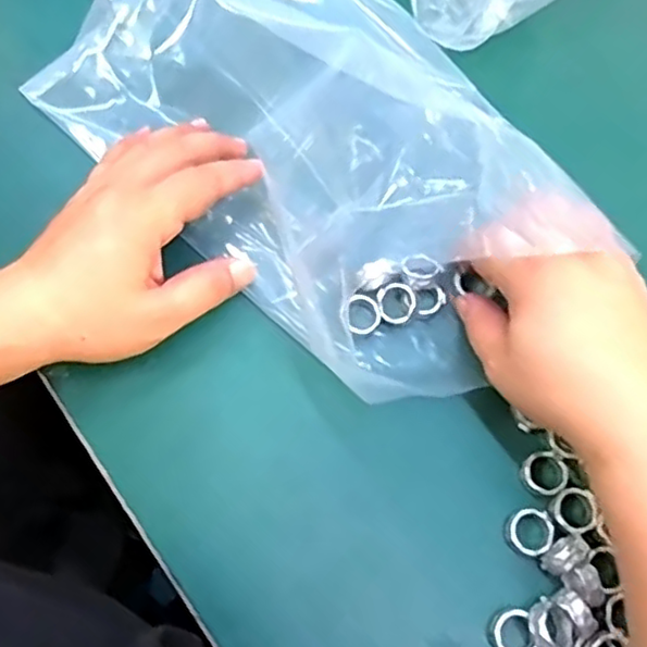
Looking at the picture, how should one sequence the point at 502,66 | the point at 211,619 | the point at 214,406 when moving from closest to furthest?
the point at 211,619
the point at 214,406
the point at 502,66

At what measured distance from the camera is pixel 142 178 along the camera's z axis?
30.4cm

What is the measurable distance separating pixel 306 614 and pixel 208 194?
19.1 centimetres

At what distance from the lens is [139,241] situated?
29.2 cm

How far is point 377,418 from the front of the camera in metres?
0.325

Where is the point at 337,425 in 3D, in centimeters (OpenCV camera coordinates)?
(0.6, 4.8, 32.3)

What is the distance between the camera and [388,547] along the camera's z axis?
1.011ft

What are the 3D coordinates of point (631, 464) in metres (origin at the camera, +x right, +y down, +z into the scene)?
(0.111, 0.051, 0.253)

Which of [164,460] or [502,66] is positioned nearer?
[164,460]

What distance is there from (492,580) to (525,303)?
0.408 ft

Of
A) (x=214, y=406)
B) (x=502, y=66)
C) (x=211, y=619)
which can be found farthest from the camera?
(x=502, y=66)

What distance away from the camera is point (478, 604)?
30.5 centimetres

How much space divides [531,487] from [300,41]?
0.774 feet

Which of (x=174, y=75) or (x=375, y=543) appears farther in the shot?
(x=174, y=75)

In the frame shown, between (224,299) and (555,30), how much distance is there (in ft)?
0.817

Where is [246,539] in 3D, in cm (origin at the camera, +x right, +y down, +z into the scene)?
(-3.5, 9.6, 30.6)

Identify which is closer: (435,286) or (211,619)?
(211,619)

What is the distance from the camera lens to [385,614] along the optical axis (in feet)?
0.986

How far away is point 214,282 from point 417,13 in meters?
0.211

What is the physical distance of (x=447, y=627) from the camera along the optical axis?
302 millimetres

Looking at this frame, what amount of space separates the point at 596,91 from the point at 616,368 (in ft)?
0.678

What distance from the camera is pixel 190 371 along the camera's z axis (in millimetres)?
327

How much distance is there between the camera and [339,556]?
1.004 ft
